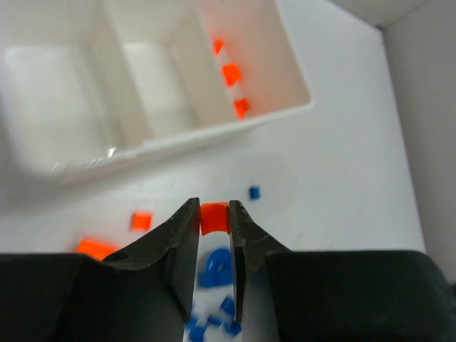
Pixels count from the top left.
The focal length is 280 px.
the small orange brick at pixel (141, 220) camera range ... 263 millimeters
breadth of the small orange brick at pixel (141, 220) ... 19 millimeters
